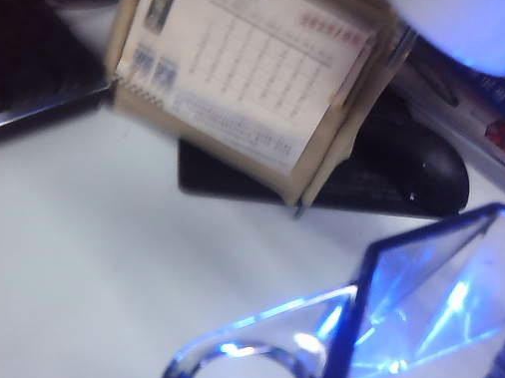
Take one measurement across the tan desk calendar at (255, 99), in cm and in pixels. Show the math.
True size ≈ 19.9 cm
Edges: (115, 99), (375, 99)
Size in the image = 375 - 115 = 260 px
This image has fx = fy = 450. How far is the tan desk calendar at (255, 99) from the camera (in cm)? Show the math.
Depth = focal length * true size / size in the image = 450 * 19.9 / 260 = 34.4 cm
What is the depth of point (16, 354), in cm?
24.6
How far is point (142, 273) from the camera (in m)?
0.29
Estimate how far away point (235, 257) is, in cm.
31.9
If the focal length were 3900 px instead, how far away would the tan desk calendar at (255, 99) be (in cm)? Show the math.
Depth = focal length * true size / size in the image = 3900 * 19.9 / 260 = 298.5 cm
